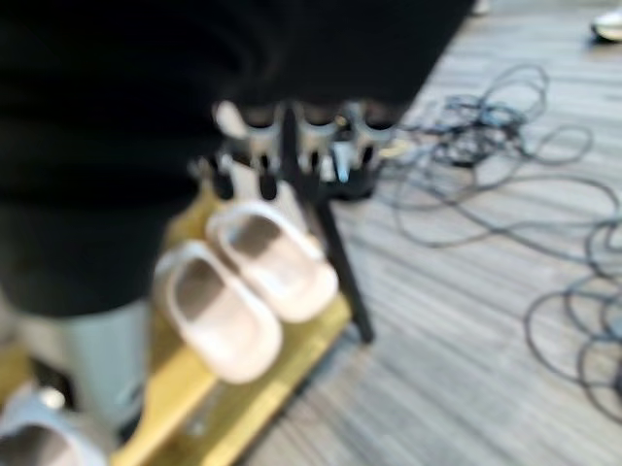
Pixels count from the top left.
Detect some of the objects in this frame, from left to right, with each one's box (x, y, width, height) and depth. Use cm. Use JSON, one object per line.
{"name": "white shoe", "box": [154, 241, 128, 142], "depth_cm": 35.0}
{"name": "white shoe", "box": [206, 201, 132, 121], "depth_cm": 40.0}
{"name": "black cable", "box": [377, 65, 245, 359], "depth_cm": 88.9}

